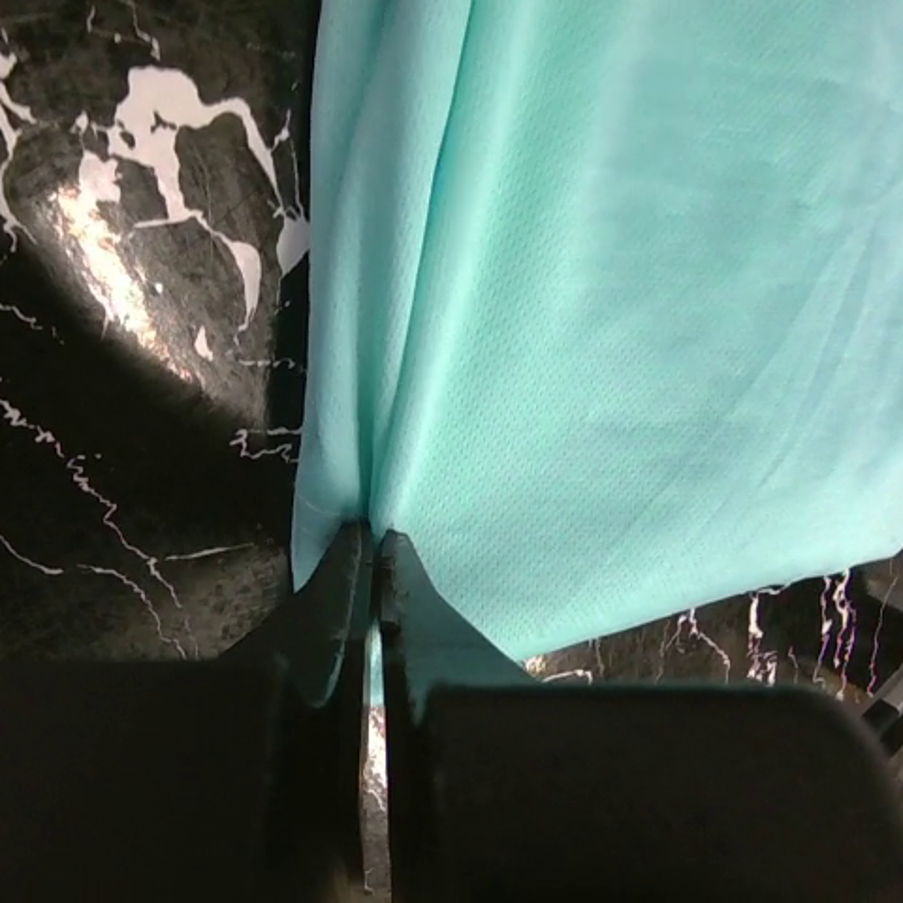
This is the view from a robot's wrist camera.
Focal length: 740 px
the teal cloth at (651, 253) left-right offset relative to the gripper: 2.4 in right
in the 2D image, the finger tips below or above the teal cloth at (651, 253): below
